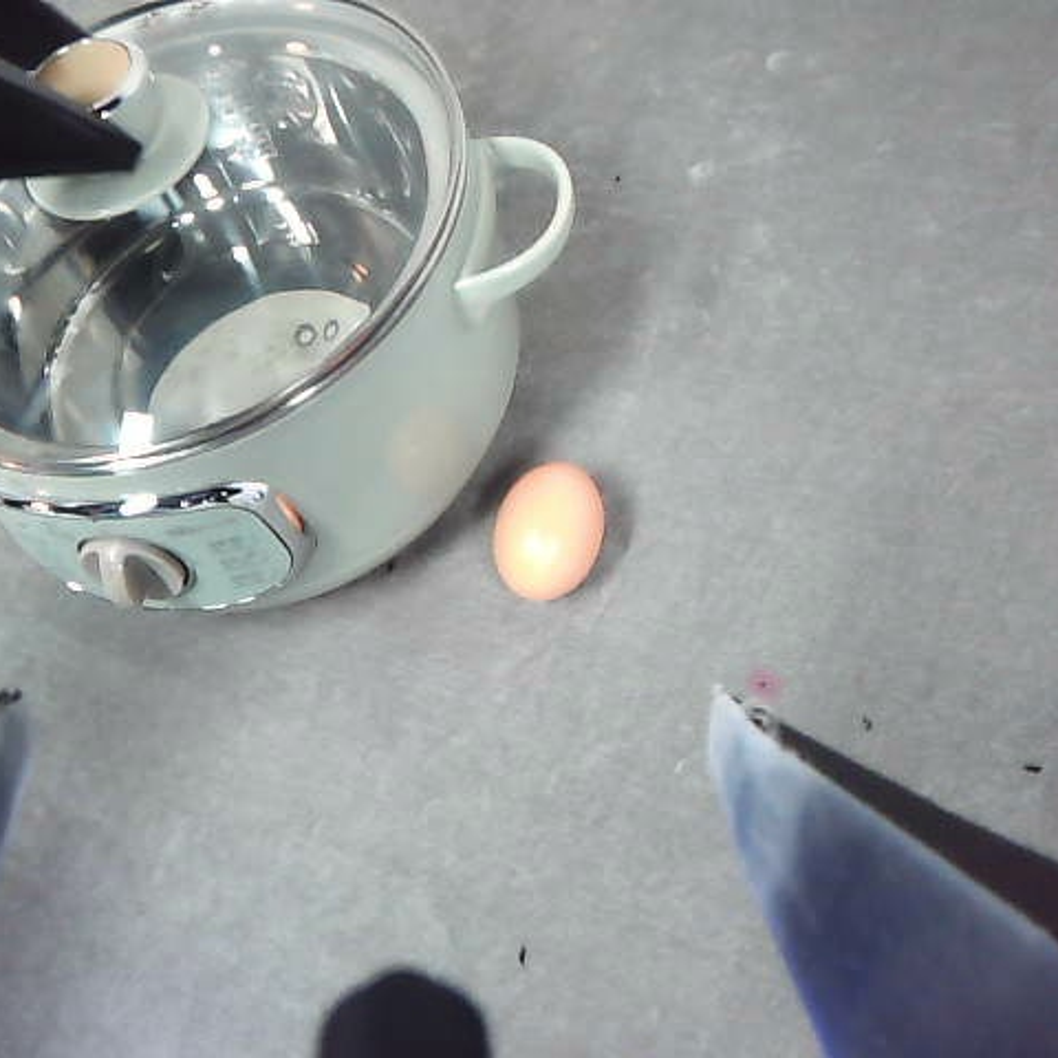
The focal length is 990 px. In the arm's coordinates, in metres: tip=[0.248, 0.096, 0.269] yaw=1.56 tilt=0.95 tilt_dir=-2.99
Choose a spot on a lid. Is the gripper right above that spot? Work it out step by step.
Lid: pixel (73, 325)
Going straight down, the gripper lands at: (544, 984)
Gap right in the image ≈ -0.192 m
Gap up in the image ≈ 0.275 m
Image right, in the arm's axes = (cos(yaw), sin(yaw)) = (cos(1.56), sin(1.56)) = (0.011, 1.000)
Image up, in the arm's axes = (-sin(yaw), cos(yaw)) = (-1.000, 0.011)
Move = gap right × image right + gap up × image up = -0.192 × (0.011, 1.000) + 0.275 × (-1.000, 0.011) = (-0.277, -0.189) m
Target = tip + move = (0.248, 0.096) + (-0.277, -0.189) = (-0.029, -0.093) m
Distance to move = √((-0.277)² + (-0.189)²) = 0.335 m
Lined up (within 0.02 m)? 0.335 ≥ 0.02, so no
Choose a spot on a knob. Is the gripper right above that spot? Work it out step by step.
Knob: pixel (137, 574)
Going straight down, the gripper lands at: (544, 984)
Gap right in the image ≈ -0.128 m
Gap up in the image ≈ 0.125 m
Image right, in the arm's axes = (cos(yaw), sin(yaw)) = (cos(1.56), sin(1.56)) = (0.011, 1.000)
Image up, in the arm's axes = (-sin(yaw), cos(yaw)) = (-1.000, 0.011)
Move = gap right × image right + gap up × image up = -0.128 × (0.011, 1.000) + 0.125 × (-1.000, 0.011) = (-0.126, -0.127) m
Target = tip + move = (0.248, 0.096) + (-0.126, -0.127) = (0.122, -0.031) m
Distance to move = √((-0.126)² + (-0.127)²) = 0.179 m
Lined up (within 0.02 m)? 0.179 ≥ 0.02, so no
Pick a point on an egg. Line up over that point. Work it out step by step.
Egg: pixel (547, 534)
Going straight down, the gripper lands at: (544, 984)
Gap right in the image ≈ 0.016 m
Gap up in the image ≈ 0.153 m
Image right, in the arm's axes = (cos(yaw), sin(yaw)) = (cos(1.56), sin(1.56)) = (0.011, 1.000)
Image up, in the arm's axes = (-sin(yaw), cos(yaw)) = (-1.000, 0.011)
Move = gap right × image right + gap up × image up = 0.016 × (0.011, 1.000) + 0.153 × (-1.000, 0.011) = (-0.153, 0.018) m
Target = tip + move = (0.248, 0.096) + (-0.153, 0.018) = (0.095, 0.114) m
Distance to move = √((-0.153)² + 0.018²) = 0.154 m
Lined up before the move (within 0.02 m)? 0.154 ≥ 0.02, so no
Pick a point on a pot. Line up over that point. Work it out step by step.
Pot: pixel (214, 369)
Going straight down, the gripper lands at: (544, 984)
Gap right in the image ≈ -0.136 m
Gap up in the image ≈ 0.271 m
Image right, in the arm's axes = (cos(yaw), sin(yaw)) = (cos(1.56), sin(1.56)) = (0.011, 1.000)
Image up, in the arm's axes = (-sin(yaw), cos(yaw)) = (-1.000, 0.011)
Move = gap right × image right + gap up × image up = -0.136 × (0.011, 1.000) + 0.271 × (-1.000, 0.011) = (-0.272, -0.133) m
Target = tip + move = (0.248, 0.096) + (-0.272, -0.133) = (-0.024, -0.037) m
Distance to move = √((-0.272)² + (-0.133)²) = 0.303 m
Lined up before the move (within 0.02 m)? 0.303 ≥ 0.02, so no
